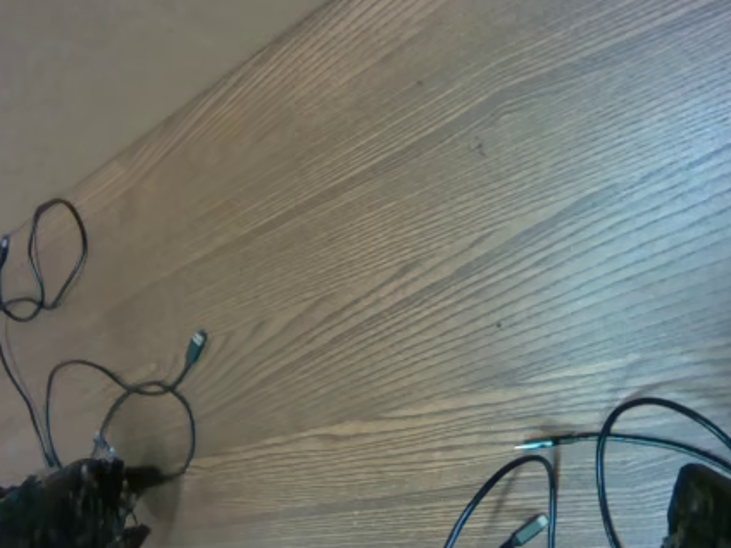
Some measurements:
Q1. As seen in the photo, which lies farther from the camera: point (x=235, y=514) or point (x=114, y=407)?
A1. point (x=114, y=407)

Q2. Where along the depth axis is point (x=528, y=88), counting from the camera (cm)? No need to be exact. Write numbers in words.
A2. forty-two centimetres

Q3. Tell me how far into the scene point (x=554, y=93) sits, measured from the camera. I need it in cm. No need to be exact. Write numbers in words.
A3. forty-one centimetres

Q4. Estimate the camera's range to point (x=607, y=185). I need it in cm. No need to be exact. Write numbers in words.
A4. thirty-nine centimetres

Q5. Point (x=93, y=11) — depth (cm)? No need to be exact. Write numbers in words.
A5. forty-seven centimetres

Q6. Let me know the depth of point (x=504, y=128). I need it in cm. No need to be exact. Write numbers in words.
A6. forty-three centimetres

